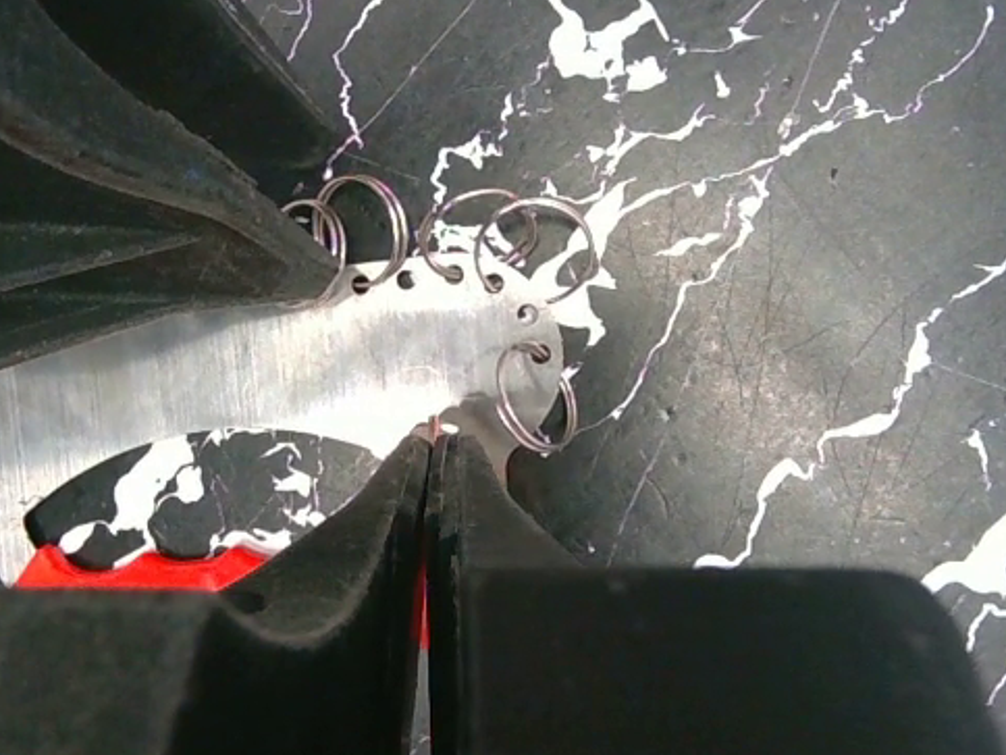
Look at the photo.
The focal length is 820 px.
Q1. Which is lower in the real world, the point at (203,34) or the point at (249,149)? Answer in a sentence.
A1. Of the point at (203,34) and the point at (249,149), the point at (249,149) is lower.

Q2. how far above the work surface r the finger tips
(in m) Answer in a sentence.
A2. The fingertips are 0.026 meters off the work surface.

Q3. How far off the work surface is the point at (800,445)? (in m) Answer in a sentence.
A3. Relative to the work surface, the height of the point at (800,445) is 0.000 meters.

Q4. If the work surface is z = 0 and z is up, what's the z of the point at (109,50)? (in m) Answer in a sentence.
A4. The point at (109,50) is 0.049 meters above the work surface.

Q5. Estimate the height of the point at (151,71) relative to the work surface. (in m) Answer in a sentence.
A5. Measured up from the work surface, the point at (151,71) is at 0.043 meters.

